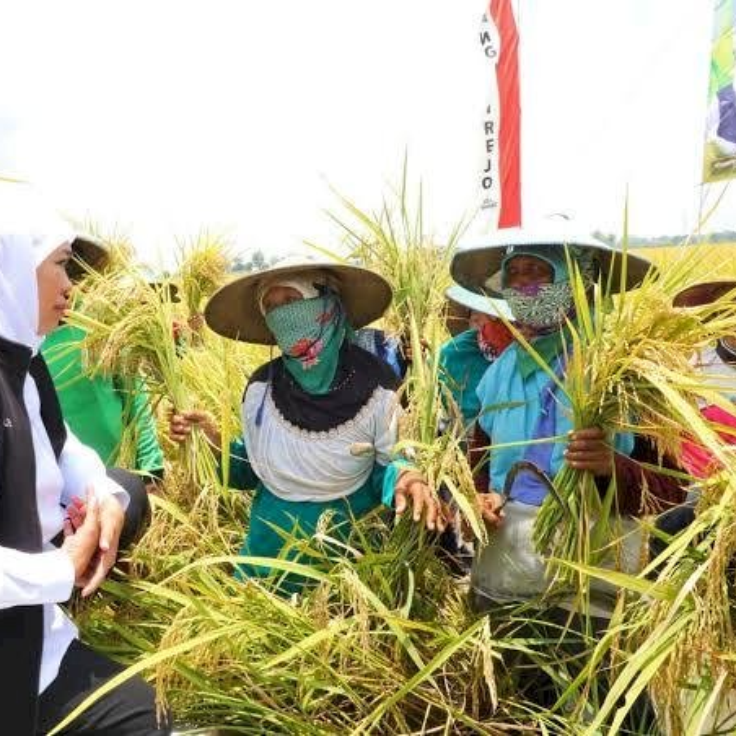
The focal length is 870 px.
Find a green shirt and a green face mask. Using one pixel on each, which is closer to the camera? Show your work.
Green shirt: pixel (103, 407), depth ~ 270.6 cm
Green face mask: pixel (310, 339), depth ~ 215.7 cm
Compare the depths: 215.7 < 270.6
Closer: green face mask
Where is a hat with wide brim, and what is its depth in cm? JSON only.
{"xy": [507, 240], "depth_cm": 203.2}
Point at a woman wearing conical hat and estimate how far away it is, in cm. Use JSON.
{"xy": [543, 401], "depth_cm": 191.8}
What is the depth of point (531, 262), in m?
2.012
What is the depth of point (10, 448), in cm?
146.6
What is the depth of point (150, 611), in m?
2.140
